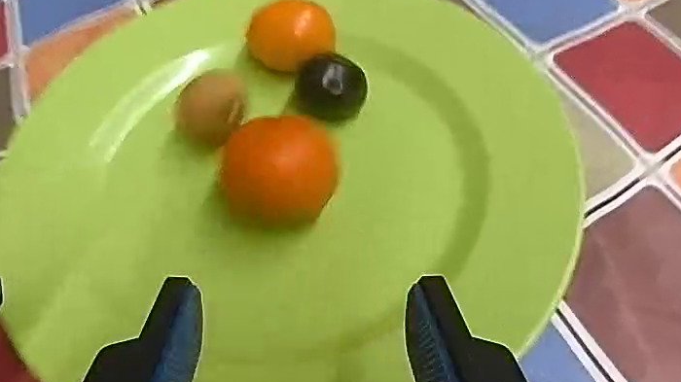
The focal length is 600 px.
Quick check: is the tan round fruit at (x=209, y=106) less than 5.7cm wide? Yes or no? -> yes
As seen in the frame, should the green plate at (x=120, y=240) be carried up or down to reach the tan round fruit at (x=209, y=106)? -> up
In image coordinates, must the dark round fruit at (x=331, y=86) move up or down to reach the green plate at (x=120, y=240)? -> down
